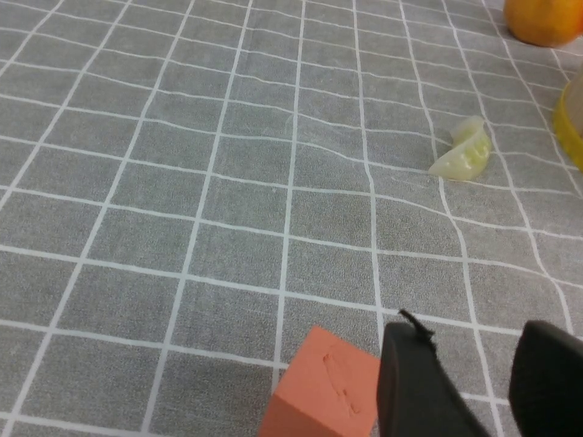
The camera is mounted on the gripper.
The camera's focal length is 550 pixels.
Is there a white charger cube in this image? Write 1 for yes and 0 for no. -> 0
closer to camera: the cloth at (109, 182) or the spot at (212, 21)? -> the cloth at (109, 182)
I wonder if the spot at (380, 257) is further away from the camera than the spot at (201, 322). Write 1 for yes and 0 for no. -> 1
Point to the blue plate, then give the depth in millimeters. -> I can't see the blue plate here.
